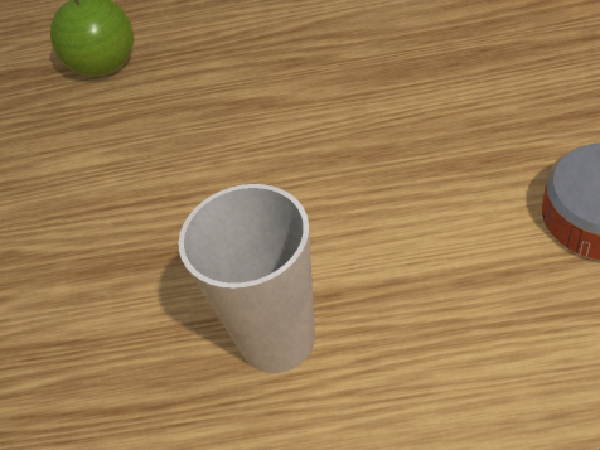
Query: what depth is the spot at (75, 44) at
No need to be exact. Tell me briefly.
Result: 65 centimetres, roughly.
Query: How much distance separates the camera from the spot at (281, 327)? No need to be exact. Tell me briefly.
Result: About 42 centimetres from the camera.
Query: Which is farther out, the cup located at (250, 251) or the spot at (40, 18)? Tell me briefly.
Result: The spot at (40, 18) is the more distant one.
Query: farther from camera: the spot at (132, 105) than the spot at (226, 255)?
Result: yes
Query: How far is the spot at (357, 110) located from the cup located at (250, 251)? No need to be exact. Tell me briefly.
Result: approx 21 centimetres
